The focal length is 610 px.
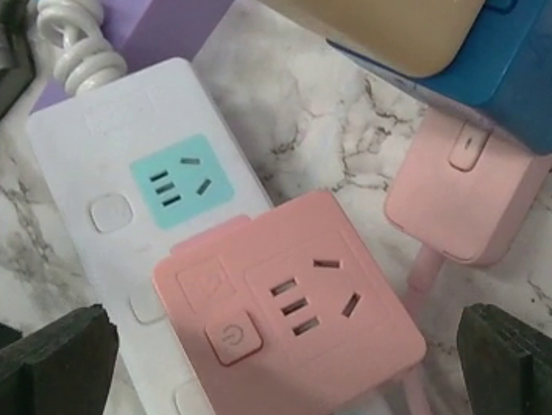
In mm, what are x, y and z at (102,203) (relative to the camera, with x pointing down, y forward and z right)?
(-1, 250, -69)

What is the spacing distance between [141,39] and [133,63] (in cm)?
1.4

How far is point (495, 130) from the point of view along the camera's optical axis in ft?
0.584

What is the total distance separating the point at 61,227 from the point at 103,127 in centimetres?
16.4

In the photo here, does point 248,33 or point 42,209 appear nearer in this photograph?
point 248,33

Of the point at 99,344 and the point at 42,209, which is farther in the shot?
the point at 42,209

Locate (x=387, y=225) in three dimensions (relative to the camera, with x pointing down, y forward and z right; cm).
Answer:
(0.8, 25.6, 4.7)

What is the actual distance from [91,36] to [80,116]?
0.043 metres

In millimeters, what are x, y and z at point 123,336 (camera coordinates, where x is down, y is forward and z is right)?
(48, 227, -56)

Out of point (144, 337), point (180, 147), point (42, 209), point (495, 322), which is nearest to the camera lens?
point (495, 322)

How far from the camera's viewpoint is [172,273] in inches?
6.99

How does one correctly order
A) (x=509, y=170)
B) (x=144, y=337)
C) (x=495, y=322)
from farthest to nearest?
1. (x=144, y=337)
2. (x=509, y=170)
3. (x=495, y=322)

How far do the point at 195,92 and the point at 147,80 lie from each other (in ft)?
0.073

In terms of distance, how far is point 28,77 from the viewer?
1.451ft

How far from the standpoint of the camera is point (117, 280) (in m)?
0.236

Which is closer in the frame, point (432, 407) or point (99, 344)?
point (99, 344)

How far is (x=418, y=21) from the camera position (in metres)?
0.132

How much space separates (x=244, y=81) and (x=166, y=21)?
48 mm

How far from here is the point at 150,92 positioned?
0.272 m

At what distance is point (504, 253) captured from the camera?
216 mm

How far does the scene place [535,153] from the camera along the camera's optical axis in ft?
0.628

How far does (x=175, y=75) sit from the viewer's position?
10.84 inches

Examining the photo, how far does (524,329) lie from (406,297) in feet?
0.416
